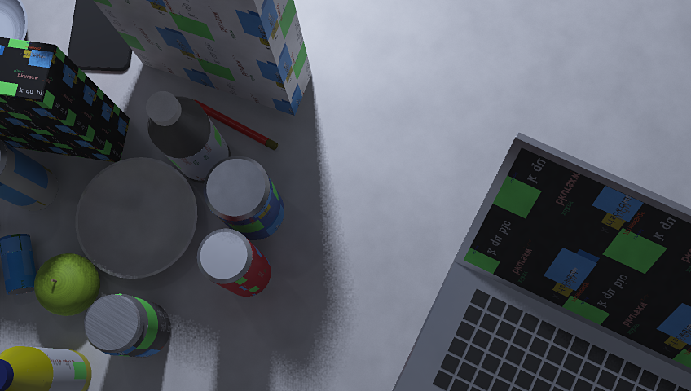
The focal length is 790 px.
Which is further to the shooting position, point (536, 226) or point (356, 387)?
point (356, 387)

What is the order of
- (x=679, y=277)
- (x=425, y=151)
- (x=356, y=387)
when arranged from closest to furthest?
(x=679, y=277), (x=356, y=387), (x=425, y=151)

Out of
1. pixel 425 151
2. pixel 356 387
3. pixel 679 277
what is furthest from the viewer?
pixel 425 151

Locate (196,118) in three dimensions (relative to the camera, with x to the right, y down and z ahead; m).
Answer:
(-0.145, -0.075, 0.768)

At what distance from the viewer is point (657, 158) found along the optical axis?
878 mm

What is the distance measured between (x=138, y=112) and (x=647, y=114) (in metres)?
0.58

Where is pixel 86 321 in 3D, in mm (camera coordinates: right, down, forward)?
(-250, 122, 760)

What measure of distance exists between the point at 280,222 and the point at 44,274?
254 mm

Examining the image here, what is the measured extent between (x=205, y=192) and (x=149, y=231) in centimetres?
14.8

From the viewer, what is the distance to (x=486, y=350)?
0.83m

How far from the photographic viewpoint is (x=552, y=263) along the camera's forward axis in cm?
78.7

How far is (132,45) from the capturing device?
0.88 meters

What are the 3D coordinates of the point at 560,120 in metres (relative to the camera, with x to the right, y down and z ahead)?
(0.244, -0.086, 0.894)

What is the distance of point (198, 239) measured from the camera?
88.4 cm

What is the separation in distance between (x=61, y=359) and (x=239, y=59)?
35.0cm

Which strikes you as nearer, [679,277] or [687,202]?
[679,277]

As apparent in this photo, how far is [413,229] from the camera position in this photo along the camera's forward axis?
2.870 feet

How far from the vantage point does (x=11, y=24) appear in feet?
3.12

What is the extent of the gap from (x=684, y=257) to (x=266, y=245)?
42.8 cm

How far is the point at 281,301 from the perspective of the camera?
0.86 m

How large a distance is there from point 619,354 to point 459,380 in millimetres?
170

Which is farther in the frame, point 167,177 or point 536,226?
point 167,177

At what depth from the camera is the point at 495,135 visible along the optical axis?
89.4 cm
